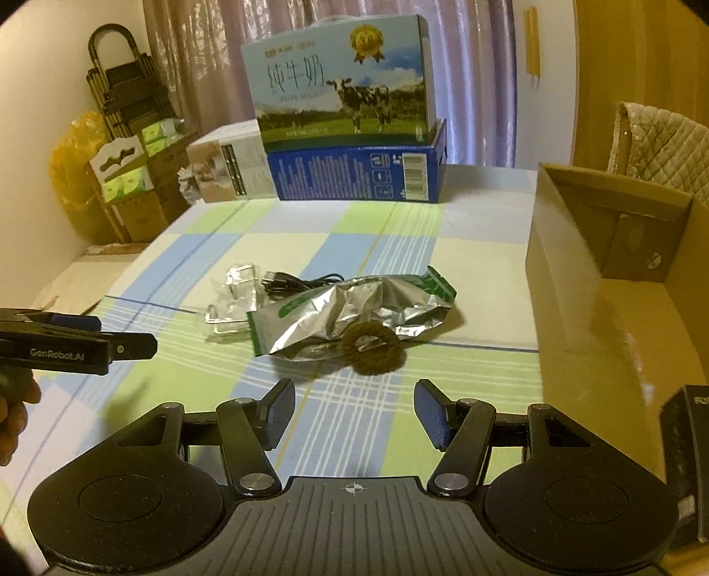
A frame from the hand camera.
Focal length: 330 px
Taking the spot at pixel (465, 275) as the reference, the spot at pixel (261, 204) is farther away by twenty-two centimetres.
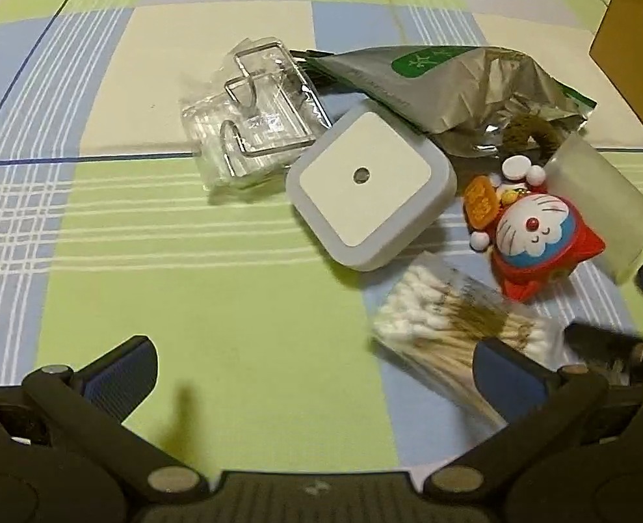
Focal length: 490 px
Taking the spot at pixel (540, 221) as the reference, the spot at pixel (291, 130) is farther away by four centimetres.
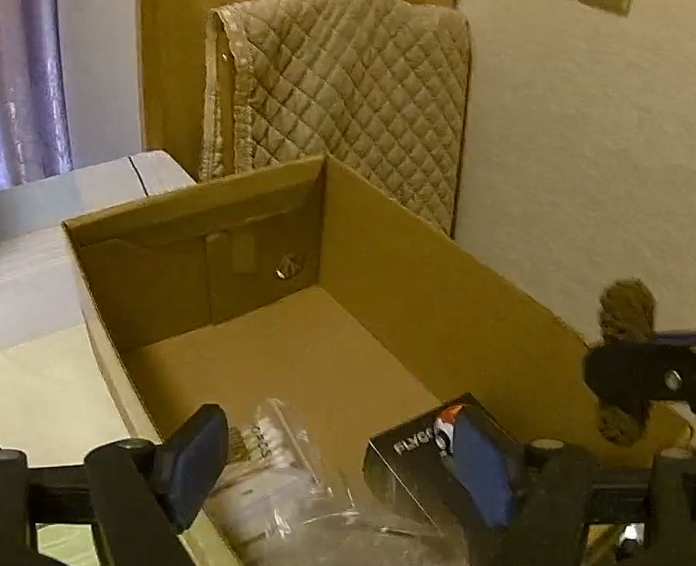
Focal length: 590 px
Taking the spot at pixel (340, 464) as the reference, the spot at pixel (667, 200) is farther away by twenty-nine centimetres.
